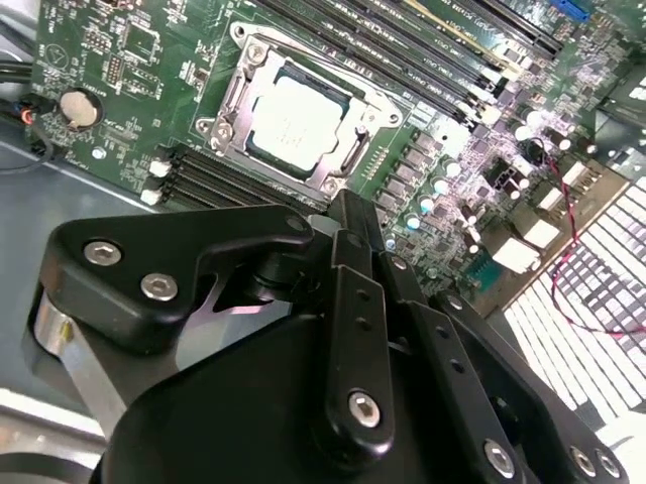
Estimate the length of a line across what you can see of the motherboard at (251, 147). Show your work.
True size ≈ 31.4 cm
Edges: (60, 147), (599, 147)
Apparent size = 599 - 60 = 539 px
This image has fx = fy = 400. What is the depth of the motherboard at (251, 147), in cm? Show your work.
Distance = focal length × true size / apparent size = 400 × 31.4 / 539 = 23.3 cm
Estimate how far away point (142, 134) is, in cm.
23.7
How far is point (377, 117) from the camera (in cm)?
22.0
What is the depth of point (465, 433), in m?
0.066
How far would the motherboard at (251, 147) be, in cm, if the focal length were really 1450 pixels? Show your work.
Distance = focal length × true size / apparent size = 1450 × 31.4 / 539 = 84.5 cm
